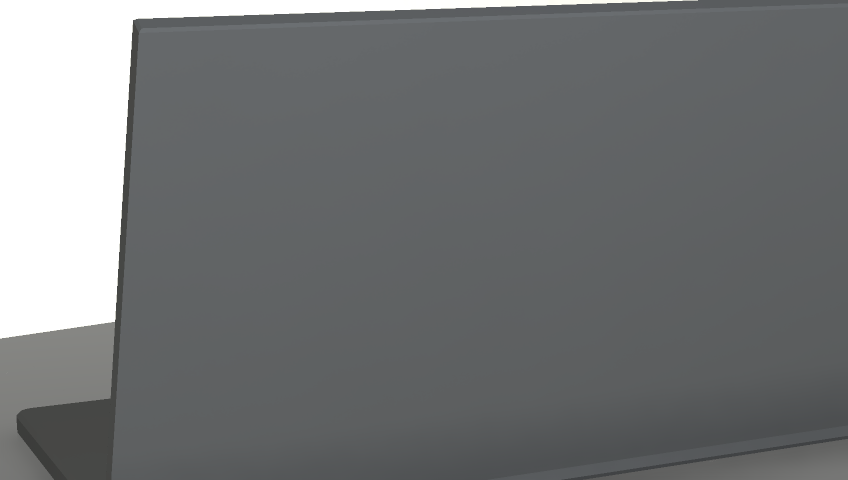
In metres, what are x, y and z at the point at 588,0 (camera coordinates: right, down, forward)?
(0.426, -0.621, 4.256)

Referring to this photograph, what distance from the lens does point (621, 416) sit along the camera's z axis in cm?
67.0

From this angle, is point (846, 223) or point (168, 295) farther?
point (846, 223)

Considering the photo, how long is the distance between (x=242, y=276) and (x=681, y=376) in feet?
0.673

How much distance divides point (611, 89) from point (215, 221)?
0.471ft

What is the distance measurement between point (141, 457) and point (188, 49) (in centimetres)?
16.6

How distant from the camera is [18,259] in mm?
2924

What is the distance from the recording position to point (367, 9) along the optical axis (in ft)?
11.831

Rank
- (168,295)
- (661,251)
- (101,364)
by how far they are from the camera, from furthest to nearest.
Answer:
(101,364)
(661,251)
(168,295)

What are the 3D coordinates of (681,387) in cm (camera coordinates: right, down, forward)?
(10.5, 6.0, 67.2)

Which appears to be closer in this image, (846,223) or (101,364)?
(846,223)

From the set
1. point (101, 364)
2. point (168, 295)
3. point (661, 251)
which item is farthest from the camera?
point (101, 364)

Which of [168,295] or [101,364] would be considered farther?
[101,364]

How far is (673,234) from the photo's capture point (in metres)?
0.619

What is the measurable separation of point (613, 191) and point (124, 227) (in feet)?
0.584

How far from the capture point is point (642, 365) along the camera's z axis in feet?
2.152

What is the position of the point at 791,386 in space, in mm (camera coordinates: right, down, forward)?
(156, 62, 698)

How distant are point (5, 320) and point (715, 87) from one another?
2.481 m

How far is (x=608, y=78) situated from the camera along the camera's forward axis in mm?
563

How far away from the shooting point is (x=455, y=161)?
0.560 meters

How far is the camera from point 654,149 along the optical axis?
23.23 inches

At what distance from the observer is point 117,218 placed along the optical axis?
3.092 metres

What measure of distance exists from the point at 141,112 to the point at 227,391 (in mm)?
124
